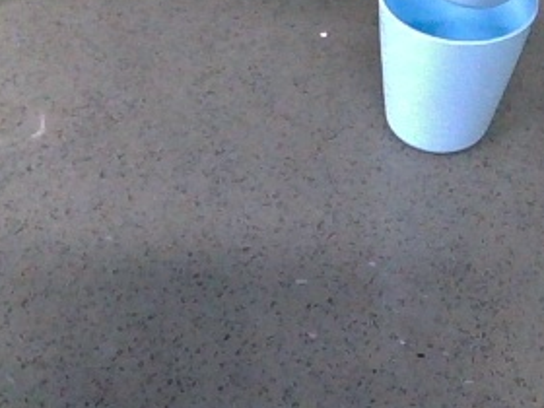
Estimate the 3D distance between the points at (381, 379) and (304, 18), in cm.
26.0
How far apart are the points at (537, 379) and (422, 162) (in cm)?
13.4
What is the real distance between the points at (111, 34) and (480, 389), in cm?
32.1
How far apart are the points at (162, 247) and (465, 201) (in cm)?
15.8
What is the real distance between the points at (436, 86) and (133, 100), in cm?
17.9
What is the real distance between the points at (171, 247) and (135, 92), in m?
0.121
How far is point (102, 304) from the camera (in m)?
0.354
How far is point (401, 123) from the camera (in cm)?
43.2
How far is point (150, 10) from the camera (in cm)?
49.7
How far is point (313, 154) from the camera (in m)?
0.414
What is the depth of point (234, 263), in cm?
36.8
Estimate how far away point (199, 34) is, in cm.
48.6
